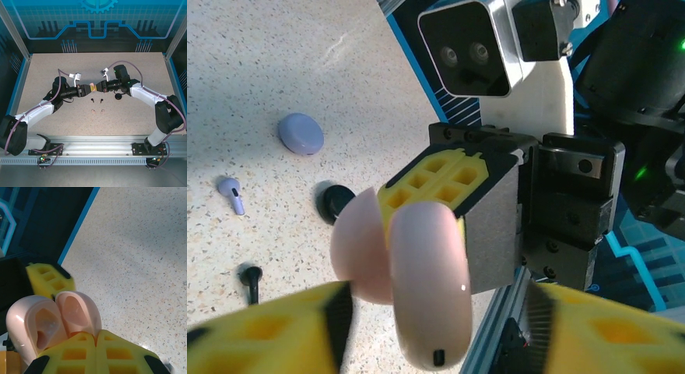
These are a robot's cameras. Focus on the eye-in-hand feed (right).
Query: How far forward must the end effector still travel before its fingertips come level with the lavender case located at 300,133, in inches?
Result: Around 9.7 inches forward.
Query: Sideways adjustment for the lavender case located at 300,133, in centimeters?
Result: About 15.2 centimeters left, I think.
